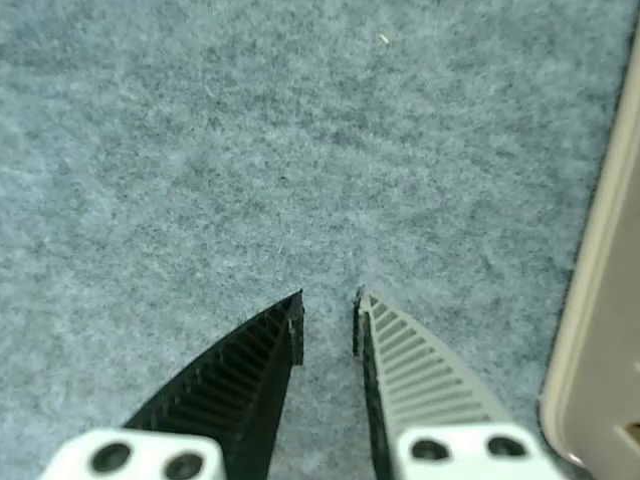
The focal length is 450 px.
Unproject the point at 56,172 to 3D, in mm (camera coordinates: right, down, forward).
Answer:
(-71, -18, 123)

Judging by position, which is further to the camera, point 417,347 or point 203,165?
point 203,165

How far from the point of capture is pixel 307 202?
122mm

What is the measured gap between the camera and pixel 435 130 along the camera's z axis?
0.387 ft

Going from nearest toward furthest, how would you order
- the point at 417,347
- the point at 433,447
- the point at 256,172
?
1. the point at 433,447
2. the point at 417,347
3. the point at 256,172

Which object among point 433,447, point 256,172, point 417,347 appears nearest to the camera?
point 433,447

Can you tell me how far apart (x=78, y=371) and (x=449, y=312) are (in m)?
0.108

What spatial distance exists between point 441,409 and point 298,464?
6.9 cm

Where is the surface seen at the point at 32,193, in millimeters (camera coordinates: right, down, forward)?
(-78, -13, 124)

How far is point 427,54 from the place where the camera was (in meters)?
0.114

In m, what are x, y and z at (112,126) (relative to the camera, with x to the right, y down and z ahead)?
(-0.055, -0.030, 0.120)

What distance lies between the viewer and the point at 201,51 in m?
0.116

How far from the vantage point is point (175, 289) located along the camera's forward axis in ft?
0.418

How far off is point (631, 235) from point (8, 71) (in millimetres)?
163

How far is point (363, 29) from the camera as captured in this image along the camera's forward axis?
0.373 ft

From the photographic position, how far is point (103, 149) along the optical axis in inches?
4.78

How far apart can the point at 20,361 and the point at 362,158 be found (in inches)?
4.53

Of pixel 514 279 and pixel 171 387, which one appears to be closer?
pixel 171 387

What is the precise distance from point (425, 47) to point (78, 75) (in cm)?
8.9

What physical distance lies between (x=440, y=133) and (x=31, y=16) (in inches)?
4.31

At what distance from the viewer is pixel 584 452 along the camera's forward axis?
0.116 m

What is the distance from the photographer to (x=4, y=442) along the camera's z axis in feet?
0.452
